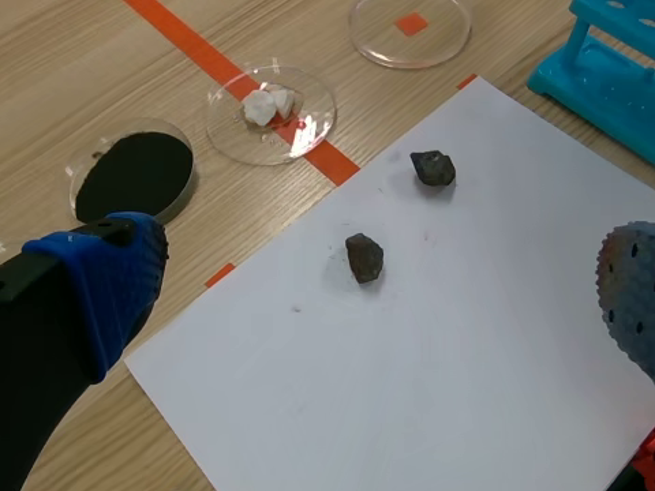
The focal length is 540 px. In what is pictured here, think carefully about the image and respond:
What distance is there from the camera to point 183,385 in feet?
1.109

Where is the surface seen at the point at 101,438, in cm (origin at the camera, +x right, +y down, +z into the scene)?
(-13.8, 11.8, 32.7)

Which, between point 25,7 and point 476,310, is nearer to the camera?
point 476,310

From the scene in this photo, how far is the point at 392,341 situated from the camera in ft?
1.124

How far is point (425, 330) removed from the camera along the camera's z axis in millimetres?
344

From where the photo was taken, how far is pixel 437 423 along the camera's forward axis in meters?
0.318

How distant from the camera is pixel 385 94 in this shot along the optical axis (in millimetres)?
441

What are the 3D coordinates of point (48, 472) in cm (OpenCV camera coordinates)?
(-16.7, 13.6, 31.9)

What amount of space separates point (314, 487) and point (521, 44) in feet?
1.277

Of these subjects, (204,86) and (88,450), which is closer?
(88,450)

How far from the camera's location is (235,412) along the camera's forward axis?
0.328m

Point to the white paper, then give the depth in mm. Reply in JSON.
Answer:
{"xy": [453, 392], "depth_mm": 325}

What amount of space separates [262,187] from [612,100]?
273mm

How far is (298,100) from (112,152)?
156 mm

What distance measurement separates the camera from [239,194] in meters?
0.404

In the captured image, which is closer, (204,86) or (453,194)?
(453,194)

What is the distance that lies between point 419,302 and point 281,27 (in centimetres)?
28.9

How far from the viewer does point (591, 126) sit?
0.414 metres
